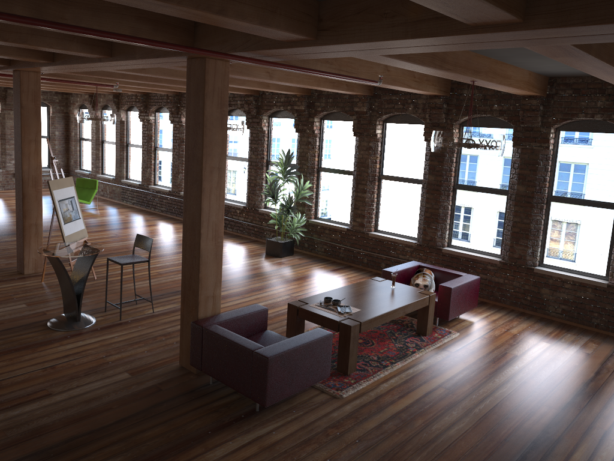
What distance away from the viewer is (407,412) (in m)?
4.83

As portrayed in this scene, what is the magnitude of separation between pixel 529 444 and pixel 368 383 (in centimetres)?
154

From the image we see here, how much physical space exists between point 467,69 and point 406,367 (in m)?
3.24

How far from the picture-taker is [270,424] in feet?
14.8

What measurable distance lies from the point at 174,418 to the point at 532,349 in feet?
14.3

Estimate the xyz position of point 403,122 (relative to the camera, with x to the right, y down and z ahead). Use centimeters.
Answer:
(167, -145, 919)

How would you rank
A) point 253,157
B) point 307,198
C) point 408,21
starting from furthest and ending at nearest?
point 253,157
point 307,198
point 408,21

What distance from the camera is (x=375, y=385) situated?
17.4ft

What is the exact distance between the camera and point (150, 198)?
14449mm

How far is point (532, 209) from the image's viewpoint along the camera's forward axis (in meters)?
7.68

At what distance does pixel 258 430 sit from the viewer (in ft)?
14.4

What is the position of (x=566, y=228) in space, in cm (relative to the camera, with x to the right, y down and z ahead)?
(369, 32, 755)

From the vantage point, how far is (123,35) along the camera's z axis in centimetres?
363

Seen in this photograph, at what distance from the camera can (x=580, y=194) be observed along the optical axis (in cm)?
741

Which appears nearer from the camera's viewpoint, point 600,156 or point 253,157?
point 600,156

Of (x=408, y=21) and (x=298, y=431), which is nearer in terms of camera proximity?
(x=408, y=21)

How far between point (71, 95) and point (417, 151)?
12723mm

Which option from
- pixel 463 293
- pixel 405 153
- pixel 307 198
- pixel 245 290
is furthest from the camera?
pixel 307 198

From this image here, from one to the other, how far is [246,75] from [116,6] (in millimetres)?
3050

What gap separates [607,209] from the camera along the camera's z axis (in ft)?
23.6

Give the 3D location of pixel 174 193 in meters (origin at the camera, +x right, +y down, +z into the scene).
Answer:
(-3.40, -0.32, 13.67)

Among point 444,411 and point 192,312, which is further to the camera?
point 192,312

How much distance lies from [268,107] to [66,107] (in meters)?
9.52
